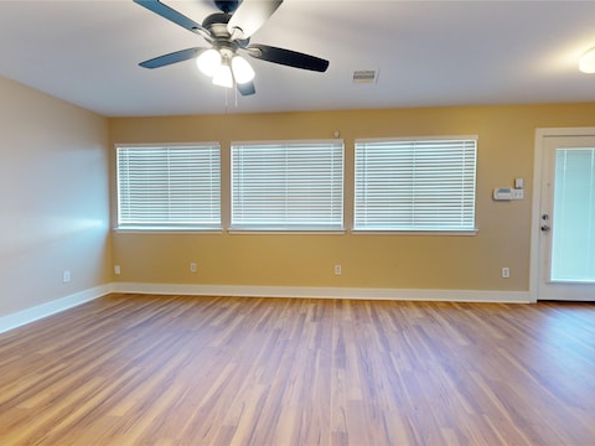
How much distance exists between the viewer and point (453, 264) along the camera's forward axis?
3.89 metres

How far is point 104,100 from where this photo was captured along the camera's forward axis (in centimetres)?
378

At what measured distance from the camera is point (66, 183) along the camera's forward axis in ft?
12.6

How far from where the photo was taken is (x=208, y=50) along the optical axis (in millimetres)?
2032

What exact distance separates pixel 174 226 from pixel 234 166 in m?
1.22

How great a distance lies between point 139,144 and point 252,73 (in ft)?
9.55

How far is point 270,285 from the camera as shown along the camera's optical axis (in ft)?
13.9

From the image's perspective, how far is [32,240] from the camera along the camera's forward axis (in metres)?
3.43

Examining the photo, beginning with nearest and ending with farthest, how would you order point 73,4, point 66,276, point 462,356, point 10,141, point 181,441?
point 181,441
point 73,4
point 462,356
point 10,141
point 66,276

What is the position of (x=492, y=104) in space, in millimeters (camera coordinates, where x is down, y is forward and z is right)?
(-1464, 3702, 2426)

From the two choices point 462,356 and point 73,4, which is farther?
point 462,356

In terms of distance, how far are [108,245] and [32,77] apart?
2222 millimetres

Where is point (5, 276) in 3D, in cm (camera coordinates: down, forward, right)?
(53, 317, -286)

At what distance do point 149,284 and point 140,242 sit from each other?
61 centimetres

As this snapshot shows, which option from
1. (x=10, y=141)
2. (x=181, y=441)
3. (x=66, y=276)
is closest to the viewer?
(x=181, y=441)

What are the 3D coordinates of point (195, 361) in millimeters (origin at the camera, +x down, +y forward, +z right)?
(1079, 2440, -789)

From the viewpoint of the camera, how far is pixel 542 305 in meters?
3.63

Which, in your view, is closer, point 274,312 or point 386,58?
point 386,58

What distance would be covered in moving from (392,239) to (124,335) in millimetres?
3159

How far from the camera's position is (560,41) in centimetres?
226

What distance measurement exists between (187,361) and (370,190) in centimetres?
285

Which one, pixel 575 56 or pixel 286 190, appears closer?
pixel 575 56

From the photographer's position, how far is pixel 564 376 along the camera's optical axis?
6.91ft
